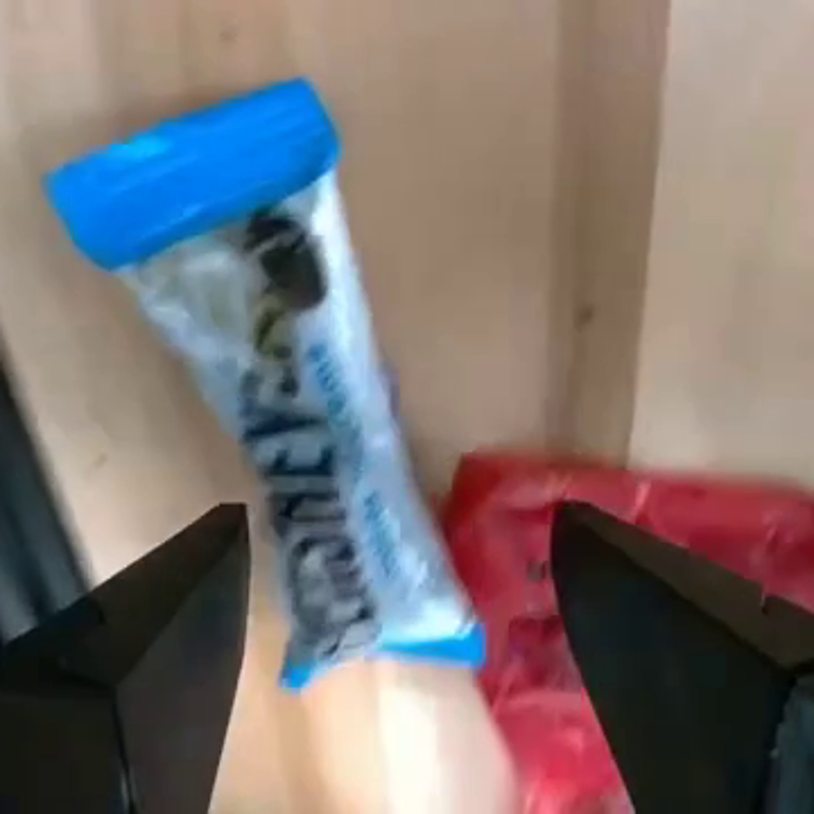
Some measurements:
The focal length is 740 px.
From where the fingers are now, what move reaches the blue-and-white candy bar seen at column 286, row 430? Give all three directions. left by 0.018 metres, then up by 0.018 metres, then back by 0.004 metres
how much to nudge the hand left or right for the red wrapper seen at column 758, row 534 right by 0.054 metres
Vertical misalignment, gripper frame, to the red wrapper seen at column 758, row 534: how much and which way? down by 0.003 metres
